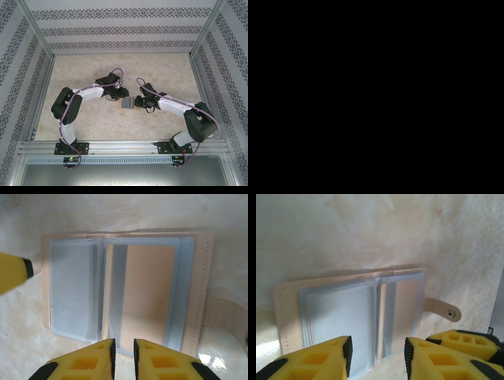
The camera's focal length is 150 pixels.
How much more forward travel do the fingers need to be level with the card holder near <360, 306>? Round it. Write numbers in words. Five centimetres
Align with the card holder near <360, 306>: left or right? Left
